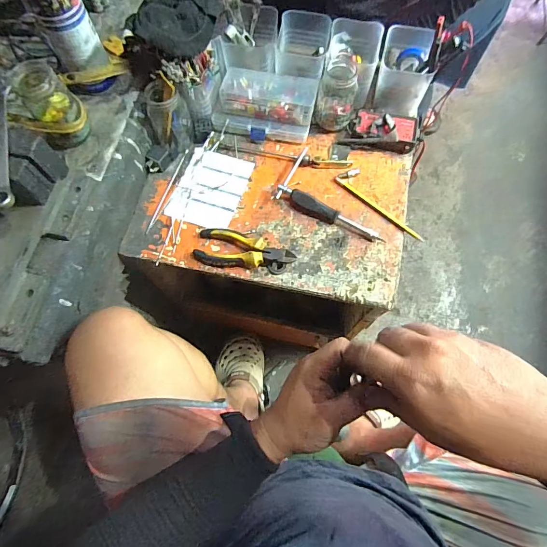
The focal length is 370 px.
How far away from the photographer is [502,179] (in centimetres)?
119.2

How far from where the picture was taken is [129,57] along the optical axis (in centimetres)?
60.0

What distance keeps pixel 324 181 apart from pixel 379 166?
101mm

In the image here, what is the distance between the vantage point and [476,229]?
3.689 feet

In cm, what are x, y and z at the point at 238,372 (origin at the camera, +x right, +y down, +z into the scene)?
(-8.4, 23.8, 88.0)

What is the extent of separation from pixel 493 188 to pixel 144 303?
3.671ft

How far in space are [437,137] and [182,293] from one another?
1.00 m

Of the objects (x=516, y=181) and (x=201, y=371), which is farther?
(x=516, y=181)

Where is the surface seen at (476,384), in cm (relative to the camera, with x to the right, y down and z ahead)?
(14.2, 7.7, 25.6)

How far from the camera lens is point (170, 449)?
0.46 metres

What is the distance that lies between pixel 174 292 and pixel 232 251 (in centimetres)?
31.1

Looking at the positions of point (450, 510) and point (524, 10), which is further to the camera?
point (524, 10)

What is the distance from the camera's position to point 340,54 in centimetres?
65.3

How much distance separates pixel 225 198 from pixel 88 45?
28.9cm

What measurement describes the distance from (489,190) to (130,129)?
3.609 feet

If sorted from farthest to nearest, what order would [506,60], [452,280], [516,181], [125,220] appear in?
[506,60] > [516,181] > [452,280] > [125,220]

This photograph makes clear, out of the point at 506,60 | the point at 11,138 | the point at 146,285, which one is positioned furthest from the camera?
the point at 506,60

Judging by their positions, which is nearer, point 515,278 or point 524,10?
point 515,278

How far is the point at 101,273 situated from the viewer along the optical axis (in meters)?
0.55

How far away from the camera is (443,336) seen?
0.29m

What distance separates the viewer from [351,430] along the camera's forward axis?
795mm

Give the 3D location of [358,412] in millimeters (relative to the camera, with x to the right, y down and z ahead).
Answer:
(78, 129, 340)

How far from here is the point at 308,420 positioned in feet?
1.17
